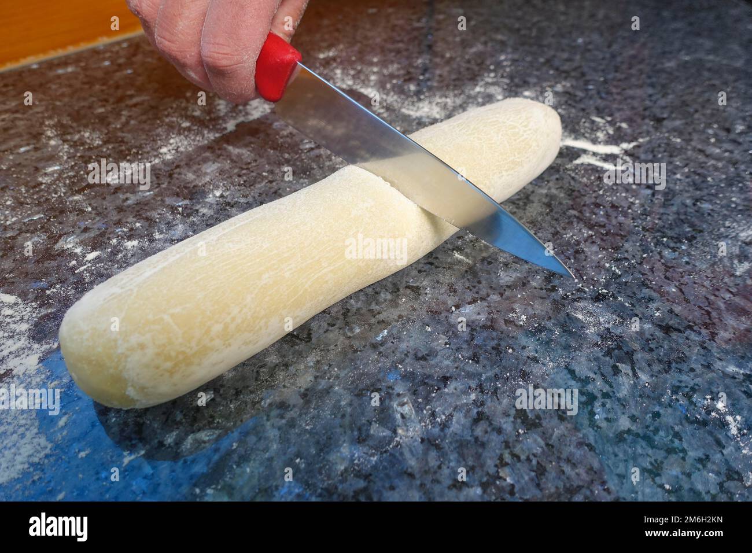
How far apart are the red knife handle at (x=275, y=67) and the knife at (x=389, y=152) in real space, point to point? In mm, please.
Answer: Around 81 mm.
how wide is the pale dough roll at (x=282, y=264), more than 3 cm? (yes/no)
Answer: Yes.
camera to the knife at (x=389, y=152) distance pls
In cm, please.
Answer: Around 37.7 cm.
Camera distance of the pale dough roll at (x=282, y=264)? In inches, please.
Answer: Around 13.4 in.
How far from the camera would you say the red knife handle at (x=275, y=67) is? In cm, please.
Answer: Around 36.6 cm.
